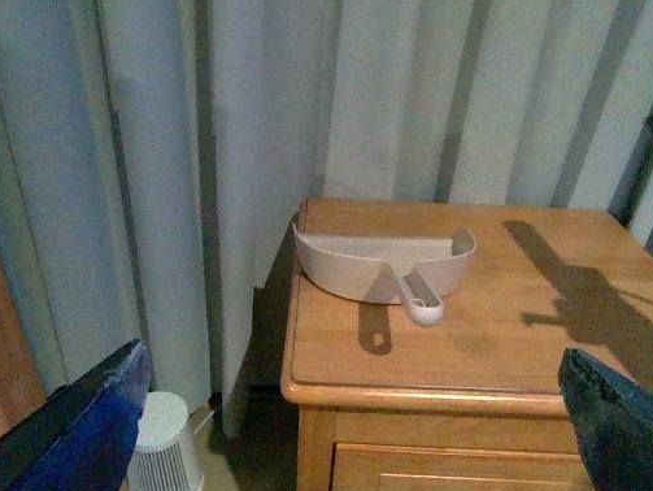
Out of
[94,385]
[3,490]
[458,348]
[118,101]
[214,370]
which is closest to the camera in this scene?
[3,490]

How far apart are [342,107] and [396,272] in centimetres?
30.2

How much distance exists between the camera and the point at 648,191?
2.516 ft

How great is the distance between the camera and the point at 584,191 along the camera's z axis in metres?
0.81

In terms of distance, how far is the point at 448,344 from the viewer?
54.1 centimetres

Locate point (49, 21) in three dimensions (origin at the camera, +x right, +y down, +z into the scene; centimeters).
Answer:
(-33.8, -27.4, 62.1)

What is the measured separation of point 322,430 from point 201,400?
1.766 feet

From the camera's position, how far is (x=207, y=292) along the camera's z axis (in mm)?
886

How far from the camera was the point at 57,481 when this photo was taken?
0.229ft

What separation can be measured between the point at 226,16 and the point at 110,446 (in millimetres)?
607

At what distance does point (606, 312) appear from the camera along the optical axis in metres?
0.61

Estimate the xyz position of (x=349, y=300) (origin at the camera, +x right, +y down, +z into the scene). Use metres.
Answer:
(0.026, 0.063, 0.597)

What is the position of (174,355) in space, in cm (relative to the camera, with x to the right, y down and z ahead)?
(-26.6, 19.2, 89.5)

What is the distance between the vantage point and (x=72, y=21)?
0.65 meters

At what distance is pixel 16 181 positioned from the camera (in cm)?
73.0

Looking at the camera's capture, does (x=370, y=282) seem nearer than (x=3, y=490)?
No

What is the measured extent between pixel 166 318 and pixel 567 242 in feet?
2.06

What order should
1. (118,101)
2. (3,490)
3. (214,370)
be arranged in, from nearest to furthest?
(3,490) < (118,101) < (214,370)

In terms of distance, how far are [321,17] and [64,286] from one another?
559 millimetres

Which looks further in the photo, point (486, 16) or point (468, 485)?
point (486, 16)

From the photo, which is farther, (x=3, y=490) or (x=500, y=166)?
(x=500, y=166)

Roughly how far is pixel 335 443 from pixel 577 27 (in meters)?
0.61

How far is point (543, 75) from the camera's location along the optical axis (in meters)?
0.73
